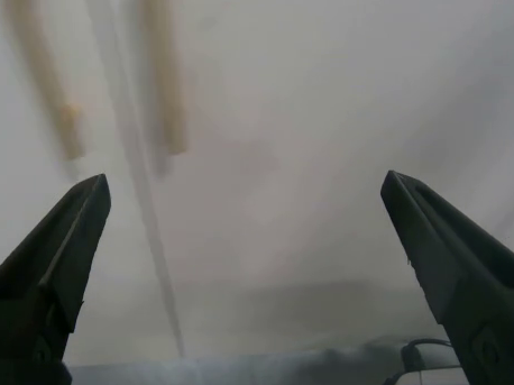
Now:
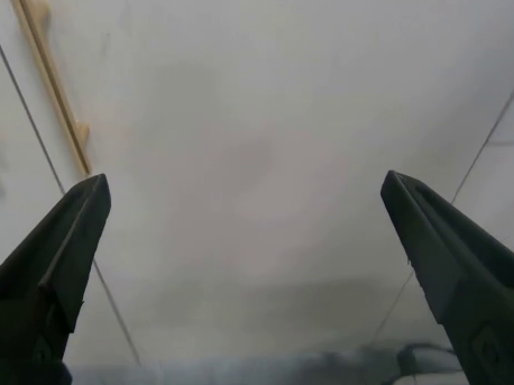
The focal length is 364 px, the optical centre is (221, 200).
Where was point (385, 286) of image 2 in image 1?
[403, 279]
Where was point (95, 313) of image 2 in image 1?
[114, 308]
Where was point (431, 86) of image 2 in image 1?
[475, 75]
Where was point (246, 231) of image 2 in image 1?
[278, 221]
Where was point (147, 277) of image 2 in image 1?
[173, 269]
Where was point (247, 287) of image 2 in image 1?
[270, 280]
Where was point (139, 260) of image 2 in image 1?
[167, 251]
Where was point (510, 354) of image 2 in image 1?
on the gripper
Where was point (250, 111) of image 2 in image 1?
[301, 96]
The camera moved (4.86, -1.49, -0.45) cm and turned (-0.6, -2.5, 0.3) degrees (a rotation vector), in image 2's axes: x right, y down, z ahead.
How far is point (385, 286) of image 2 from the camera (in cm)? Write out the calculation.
In image 1: (403, 279)
Lens distortion: small
Without the rotation = (403, 279) rotated by (0.6, 2.5, -0.3) degrees = (423, 276)
Parallax in x = 423 - 385 = 38 px
Pixels from centre = 423 - 221 = 202 px
Depth = (focal length * move right - pixels from centre * move ahead) / parallax = (364 * 4.86 - 202 * (-0.45)) / 38 = (1769.04 - (-90.9)) / 38 = 1859.94 / 38 = 48.9 cm
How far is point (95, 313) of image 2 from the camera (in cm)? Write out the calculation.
In image 1: (114, 308)
Lens distortion: small
Without the rotation = (114, 308) rotated by (0.6, 2.5, -0.3) degrees = (132, 303)
Parallax in x = 132 - 95 = 37 px
Pixels from centre = 132 - 221 = -89 px
Depth = (focal length * move right - pixels from centre * move ahead) / parallax = (364 * 4.86 - (-89) * (-0.45)) / 37 = (1769.04 - 40.05) / 37 = 1728.99 / 37 = 46.7 cm
